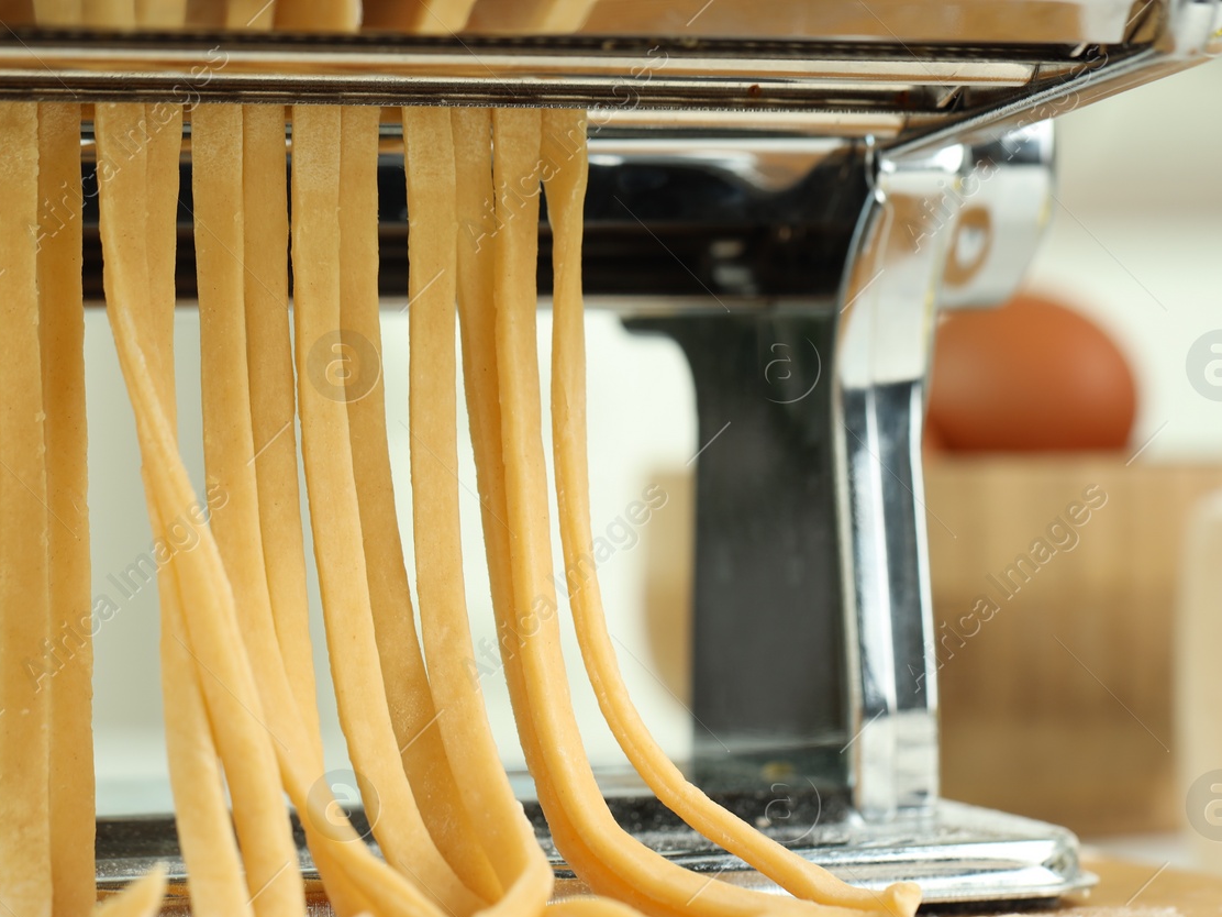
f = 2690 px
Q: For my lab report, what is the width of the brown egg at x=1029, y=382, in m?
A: 0.045m.
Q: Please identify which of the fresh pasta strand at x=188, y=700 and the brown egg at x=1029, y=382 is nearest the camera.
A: The fresh pasta strand.
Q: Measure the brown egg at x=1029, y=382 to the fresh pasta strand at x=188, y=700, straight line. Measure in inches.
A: 11.1in.
